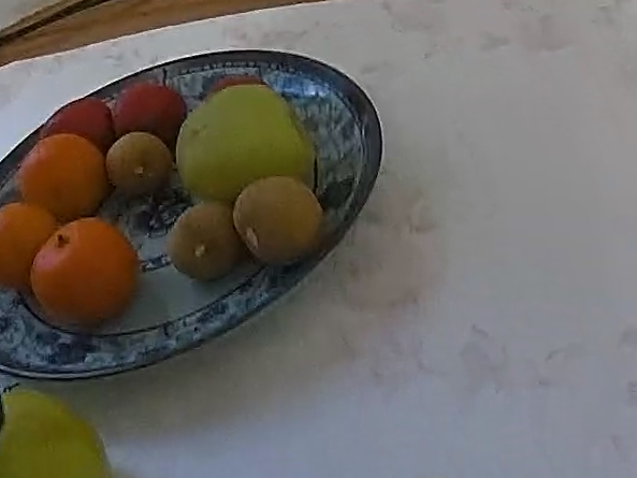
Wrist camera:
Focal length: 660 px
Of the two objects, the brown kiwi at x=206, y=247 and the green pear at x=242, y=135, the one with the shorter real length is the brown kiwi.
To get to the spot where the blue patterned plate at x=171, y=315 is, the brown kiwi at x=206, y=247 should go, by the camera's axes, 1.2 cm to the left, 2.1 cm down and 0.7 cm forward.
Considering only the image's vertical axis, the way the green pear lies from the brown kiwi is up.
